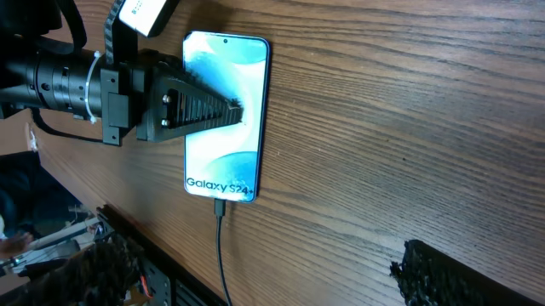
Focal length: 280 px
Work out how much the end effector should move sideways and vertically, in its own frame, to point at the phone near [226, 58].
Move 4.0 cm left and 4.5 cm up.
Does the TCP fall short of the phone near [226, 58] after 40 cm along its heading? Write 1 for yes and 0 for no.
0
